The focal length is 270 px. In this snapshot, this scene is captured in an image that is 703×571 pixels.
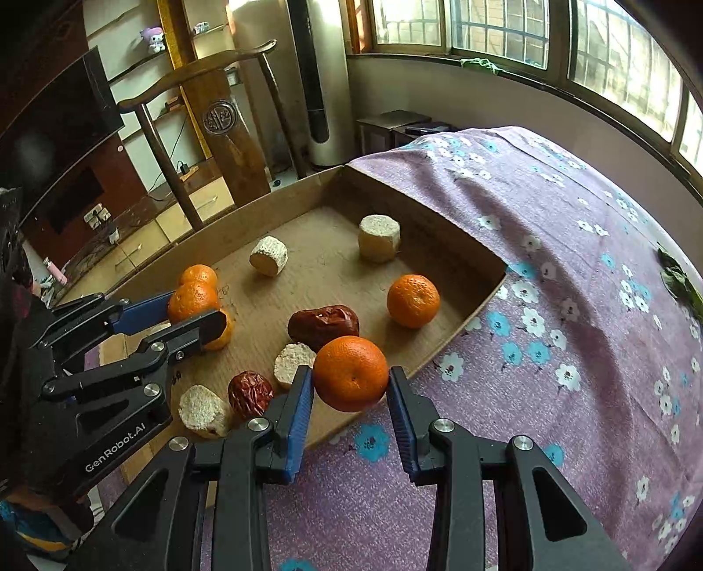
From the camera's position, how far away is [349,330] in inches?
6.54

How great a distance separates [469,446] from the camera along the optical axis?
0.205ft

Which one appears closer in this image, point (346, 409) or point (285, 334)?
point (346, 409)

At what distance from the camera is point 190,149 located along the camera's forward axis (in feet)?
4.756

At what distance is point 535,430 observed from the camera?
0.136 metres

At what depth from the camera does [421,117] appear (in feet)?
4.075

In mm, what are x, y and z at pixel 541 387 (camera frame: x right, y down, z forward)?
(142, 62, 154)

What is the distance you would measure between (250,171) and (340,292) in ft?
2.127

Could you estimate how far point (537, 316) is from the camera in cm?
18.8

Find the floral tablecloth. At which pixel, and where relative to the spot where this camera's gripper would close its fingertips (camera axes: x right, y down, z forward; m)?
(549, 272), offset (0.184, -0.064, 0.067)

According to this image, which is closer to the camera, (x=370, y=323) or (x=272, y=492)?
(x=272, y=492)

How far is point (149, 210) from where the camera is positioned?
130.0cm

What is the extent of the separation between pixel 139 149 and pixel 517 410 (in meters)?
2.179

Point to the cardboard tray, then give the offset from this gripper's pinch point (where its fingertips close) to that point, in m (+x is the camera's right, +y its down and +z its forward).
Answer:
[443,246], offset (0.080, -0.084, 0.085)

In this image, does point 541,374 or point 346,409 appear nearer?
point 346,409

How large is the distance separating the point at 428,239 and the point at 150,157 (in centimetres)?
204.8

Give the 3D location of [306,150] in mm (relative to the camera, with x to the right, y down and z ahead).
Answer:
(-312, -1173, 1820)

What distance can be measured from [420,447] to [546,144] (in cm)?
64.8

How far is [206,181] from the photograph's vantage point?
1.340 m
